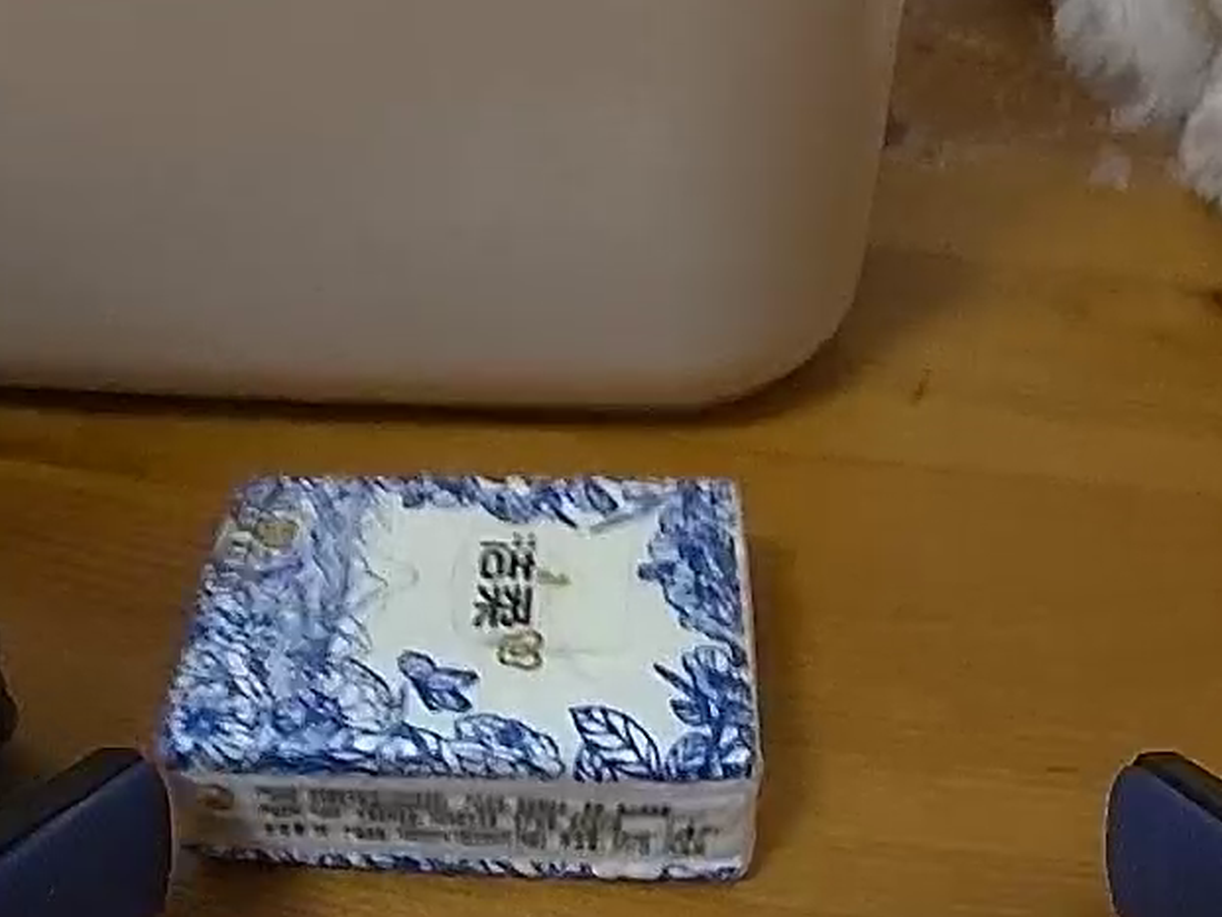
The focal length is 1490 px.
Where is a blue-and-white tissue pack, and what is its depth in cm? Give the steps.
Position in the image: (477, 668)
Opposite edges: (173, 669), (755, 682)
Span in the image = √((755 − 173)² + (682 − 669)²) = 582 px
Actual span ≈ 6.2 cm
Distance = focal length × actual span / span in the image = 1490 × 6.2 / 582 = 15.9 cm
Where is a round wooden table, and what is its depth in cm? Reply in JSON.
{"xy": [1163, 459], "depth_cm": 21.8}
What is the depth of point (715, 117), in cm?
18.1
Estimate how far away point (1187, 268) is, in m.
0.264
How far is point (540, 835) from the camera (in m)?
0.152
